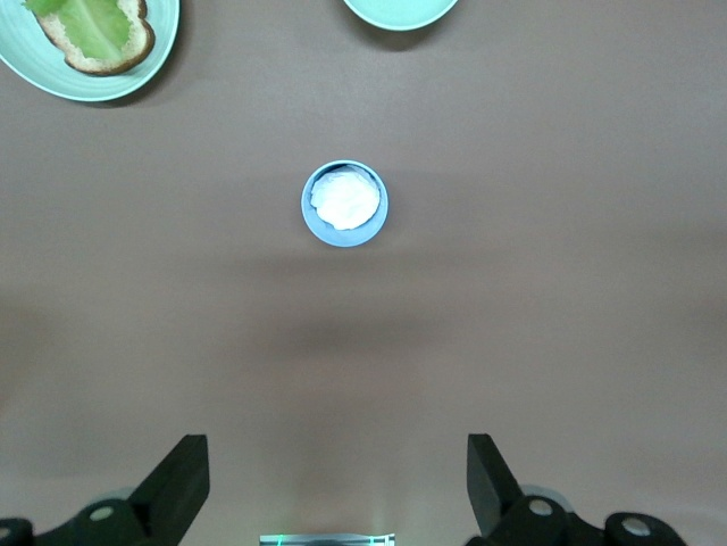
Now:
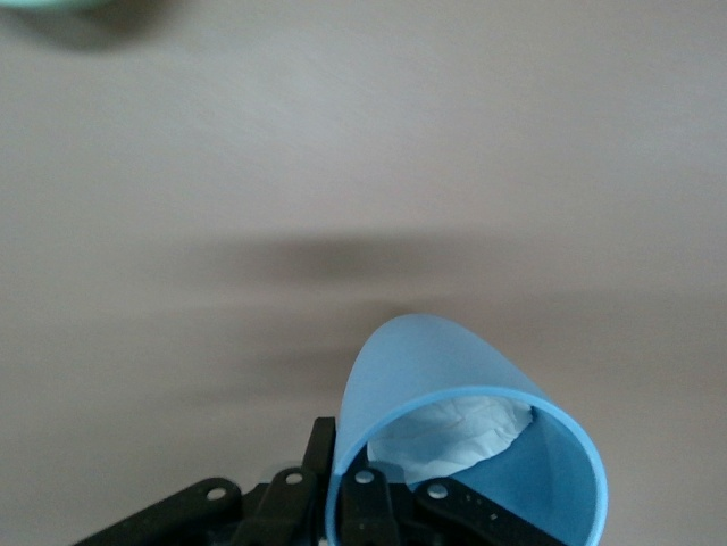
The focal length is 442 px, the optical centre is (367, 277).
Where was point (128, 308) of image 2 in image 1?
[404, 196]
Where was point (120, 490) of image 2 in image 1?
[384, 309]
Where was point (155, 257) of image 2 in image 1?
[422, 166]
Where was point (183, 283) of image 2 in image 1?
[436, 182]
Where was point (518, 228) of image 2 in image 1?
[630, 151]
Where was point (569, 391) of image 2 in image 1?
[655, 256]
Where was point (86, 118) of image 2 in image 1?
[396, 87]
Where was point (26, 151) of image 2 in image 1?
[363, 105]
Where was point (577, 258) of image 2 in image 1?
[665, 170]
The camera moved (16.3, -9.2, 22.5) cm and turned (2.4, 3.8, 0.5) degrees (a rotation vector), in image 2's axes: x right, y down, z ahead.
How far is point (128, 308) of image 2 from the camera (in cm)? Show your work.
Match in image 1: (404, 196)
Lens distortion: small
Corrected for the turn = (404, 196) rotated by (-2.4, -3.8, -0.5) degrees = (374, 215)
Disparity in x = 374 - 128 = 246 px
Pixels from centre = 374 - 367 = 7 px
Depth = (focal length * move right - pixels from centre * move ahead) / disparity = (442 * 16.3 - 7 * 22.5) / 246 = (7204.6 - 157.5) / 246 = 7047.1 / 246 = 28.6 cm
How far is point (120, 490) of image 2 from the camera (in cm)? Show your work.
Match in image 1: (384, 309)
Lens distortion: small
Corrected for the turn = (384, 309) rotated by (-2.4, -3.8, -0.5) degrees = (355, 328)
Disparity in x = 355 - 120 = 235 px
Pixels from centre = 355 - 367 = -12 px
Depth = (focal length * move right - pixels from centre * move ahead) / disparity = (442 * 16.3 - (-12) * 22.5) / 235 = (7204.6 - (-270)) / 235 = 7474.6 / 235 = 31.8 cm
